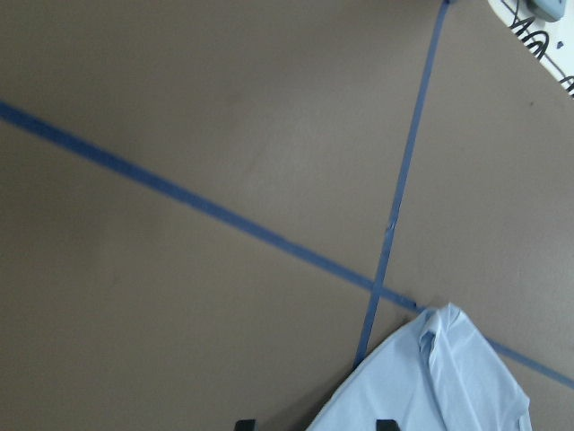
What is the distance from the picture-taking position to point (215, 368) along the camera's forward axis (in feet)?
0.880

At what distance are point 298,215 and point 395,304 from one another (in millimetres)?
126

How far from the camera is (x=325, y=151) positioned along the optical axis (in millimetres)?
323

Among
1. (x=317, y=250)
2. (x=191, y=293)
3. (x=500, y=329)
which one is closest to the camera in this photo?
(x=191, y=293)

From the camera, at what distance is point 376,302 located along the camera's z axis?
0.347 meters

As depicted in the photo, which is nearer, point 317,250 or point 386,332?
point 317,250

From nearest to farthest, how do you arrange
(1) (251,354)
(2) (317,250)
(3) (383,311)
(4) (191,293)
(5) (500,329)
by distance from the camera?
(4) (191,293) < (1) (251,354) < (2) (317,250) < (3) (383,311) < (5) (500,329)

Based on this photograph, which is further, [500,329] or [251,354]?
[500,329]

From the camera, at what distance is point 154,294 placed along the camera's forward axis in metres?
0.249

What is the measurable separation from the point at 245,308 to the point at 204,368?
45mm

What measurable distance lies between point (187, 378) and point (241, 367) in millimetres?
36

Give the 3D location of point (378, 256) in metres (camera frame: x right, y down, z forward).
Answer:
(0.075, 0.032, 0.344)

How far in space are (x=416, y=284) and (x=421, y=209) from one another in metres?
0.067

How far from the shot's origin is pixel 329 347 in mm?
316

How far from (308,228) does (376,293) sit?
0.288 feet

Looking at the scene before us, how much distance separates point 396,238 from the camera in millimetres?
363

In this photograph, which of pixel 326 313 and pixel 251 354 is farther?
pixel 326 313

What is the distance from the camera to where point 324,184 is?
0.320 m

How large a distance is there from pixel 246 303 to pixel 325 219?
0.088 metres

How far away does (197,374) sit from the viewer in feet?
0.860

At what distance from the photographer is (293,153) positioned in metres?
0.309

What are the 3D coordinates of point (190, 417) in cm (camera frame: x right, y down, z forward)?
(-6.0, 12.4, 25.9)

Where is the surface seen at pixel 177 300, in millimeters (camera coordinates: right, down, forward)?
(-68, 50, 256)
